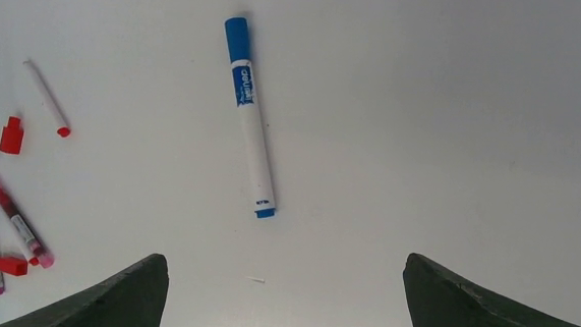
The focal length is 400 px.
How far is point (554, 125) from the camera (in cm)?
23.0
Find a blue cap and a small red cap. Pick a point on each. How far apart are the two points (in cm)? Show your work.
Blue cap: pixel (236, 25), depth ≈ 28.2 cm
Small red cap: pixel (12, 132), depth ≈ 36.6 cm
Offset in the image plane ≈ 22.8 cm
Depth offset = 36.6 − 28.2 = 8.4 cm
Total distance = √(offset in the image plane² + depth offset²) = √(22.8² + 8.4²) = 24.3 cm
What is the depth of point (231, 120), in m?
0.298
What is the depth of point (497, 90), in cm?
23.9
